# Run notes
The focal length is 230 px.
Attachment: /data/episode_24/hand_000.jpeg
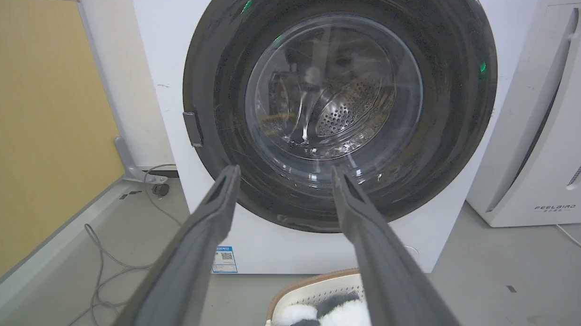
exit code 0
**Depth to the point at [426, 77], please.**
0.357 m

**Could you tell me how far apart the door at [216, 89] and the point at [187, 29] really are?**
0.097 m

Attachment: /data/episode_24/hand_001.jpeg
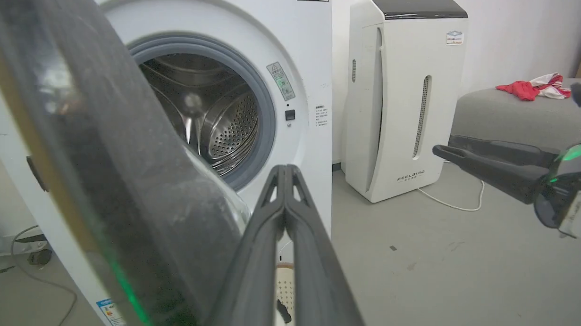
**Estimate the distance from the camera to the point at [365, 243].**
0.788 m

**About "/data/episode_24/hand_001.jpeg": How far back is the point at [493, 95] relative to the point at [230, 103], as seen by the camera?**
0.342 m

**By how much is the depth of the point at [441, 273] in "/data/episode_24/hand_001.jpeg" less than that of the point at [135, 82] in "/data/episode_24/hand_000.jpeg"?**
0.229 m

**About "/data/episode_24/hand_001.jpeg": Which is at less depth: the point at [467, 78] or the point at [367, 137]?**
the point at [367, 137]

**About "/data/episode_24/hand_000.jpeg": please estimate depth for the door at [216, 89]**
0.364 m

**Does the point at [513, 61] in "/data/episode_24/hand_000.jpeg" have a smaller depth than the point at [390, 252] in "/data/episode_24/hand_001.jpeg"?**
yes

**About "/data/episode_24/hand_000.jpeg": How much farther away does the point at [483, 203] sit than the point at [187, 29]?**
0.455 m

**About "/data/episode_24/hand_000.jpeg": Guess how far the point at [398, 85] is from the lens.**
0.396 m

